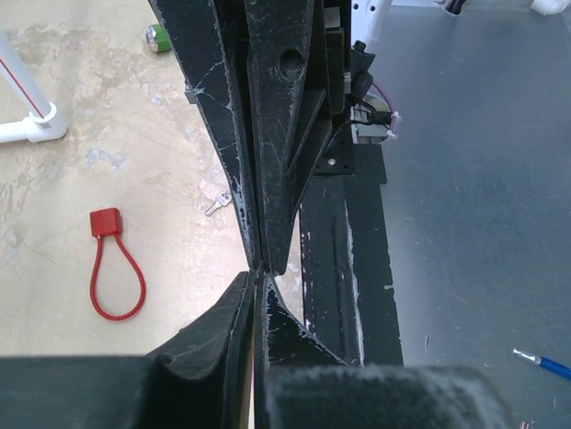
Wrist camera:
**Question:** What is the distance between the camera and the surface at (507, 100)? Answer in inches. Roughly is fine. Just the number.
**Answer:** 25

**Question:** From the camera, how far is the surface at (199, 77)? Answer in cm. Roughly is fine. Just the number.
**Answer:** 13

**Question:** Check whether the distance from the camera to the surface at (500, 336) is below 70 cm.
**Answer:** yes

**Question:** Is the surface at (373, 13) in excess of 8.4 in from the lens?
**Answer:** yes

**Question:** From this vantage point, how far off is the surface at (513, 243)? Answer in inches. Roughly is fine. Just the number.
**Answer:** 21

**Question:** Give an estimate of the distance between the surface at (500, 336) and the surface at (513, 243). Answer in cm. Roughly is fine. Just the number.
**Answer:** 13

